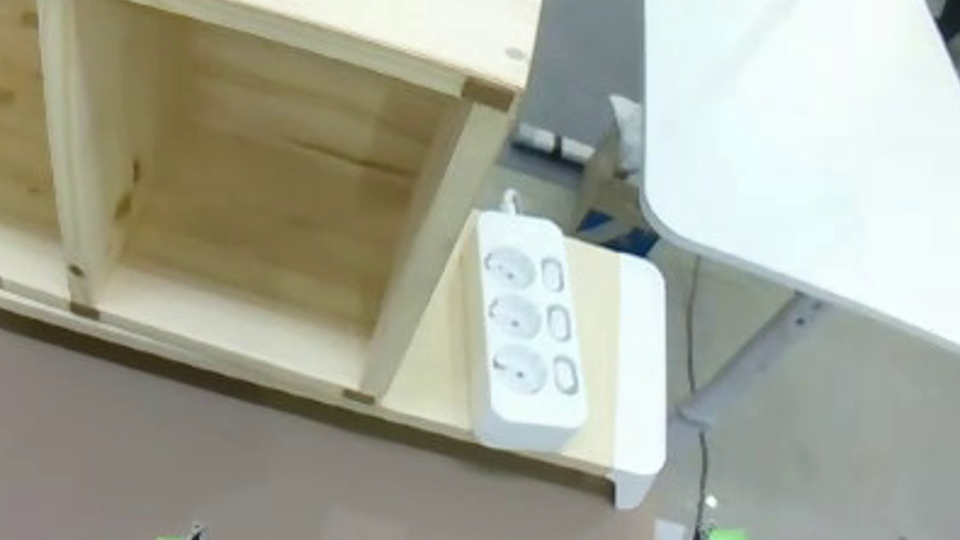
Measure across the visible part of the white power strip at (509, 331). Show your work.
Physical size ≈ 7.4 cm
Edge pixels: (470, 334), (574, 328)
Apparent size = √((574 - 470)² + (334 - 328)²) = 104 px
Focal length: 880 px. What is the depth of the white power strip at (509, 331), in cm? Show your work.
Distance = focal length × physical size / apparent size = 880 × 7.4 / 104 = 62.6 cm
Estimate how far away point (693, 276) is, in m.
2.138
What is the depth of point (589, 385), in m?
0.633
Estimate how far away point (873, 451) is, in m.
1.926
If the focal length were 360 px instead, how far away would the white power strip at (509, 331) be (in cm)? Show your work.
Distance = focal length × physical size / apparent size = 360 × 7.4 / 104 = 25.6 cm
